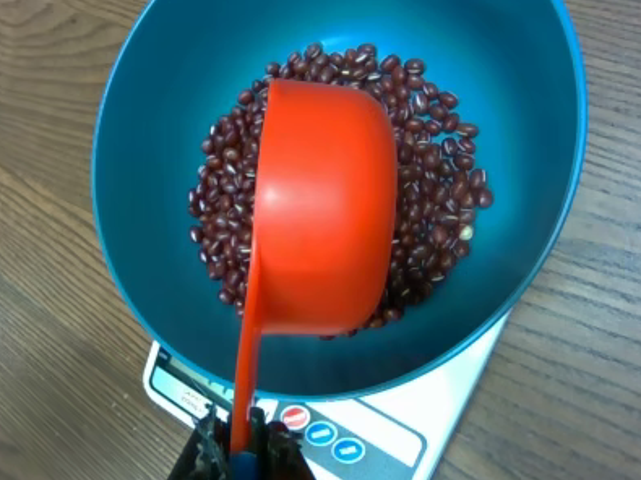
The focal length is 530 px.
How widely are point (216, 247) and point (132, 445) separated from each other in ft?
0.505

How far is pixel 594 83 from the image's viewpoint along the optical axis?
0.792ft

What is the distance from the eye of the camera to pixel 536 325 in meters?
0.237

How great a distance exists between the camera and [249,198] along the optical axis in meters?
0.220

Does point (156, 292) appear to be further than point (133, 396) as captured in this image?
No

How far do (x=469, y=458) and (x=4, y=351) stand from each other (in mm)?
303

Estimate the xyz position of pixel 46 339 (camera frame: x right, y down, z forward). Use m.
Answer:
(-0.182, 0.066, 0.329)

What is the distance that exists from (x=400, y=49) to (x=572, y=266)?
0.382 feet

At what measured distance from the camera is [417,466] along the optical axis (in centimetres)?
22.6

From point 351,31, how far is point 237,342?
0.138 m

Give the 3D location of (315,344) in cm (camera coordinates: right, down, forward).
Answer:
(-0.2, 4.1, 20.8)

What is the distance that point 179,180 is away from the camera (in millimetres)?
234

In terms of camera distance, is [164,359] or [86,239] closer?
[164,359]

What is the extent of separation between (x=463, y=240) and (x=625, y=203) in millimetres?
76

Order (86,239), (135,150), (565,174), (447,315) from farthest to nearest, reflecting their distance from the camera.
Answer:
(86,239), (135,150), (447,315), (565,174)

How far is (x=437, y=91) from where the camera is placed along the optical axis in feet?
0.712

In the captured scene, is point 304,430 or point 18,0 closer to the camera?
point 304,430

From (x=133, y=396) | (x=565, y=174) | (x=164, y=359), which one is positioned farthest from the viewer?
(x=133, y=396)

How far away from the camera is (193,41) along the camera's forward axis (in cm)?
21.5

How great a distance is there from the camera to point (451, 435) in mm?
243

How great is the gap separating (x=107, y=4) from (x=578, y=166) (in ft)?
1.055

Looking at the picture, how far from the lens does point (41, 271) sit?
33.6 centimetres

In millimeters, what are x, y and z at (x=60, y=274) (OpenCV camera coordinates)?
(-172, 23, 330)
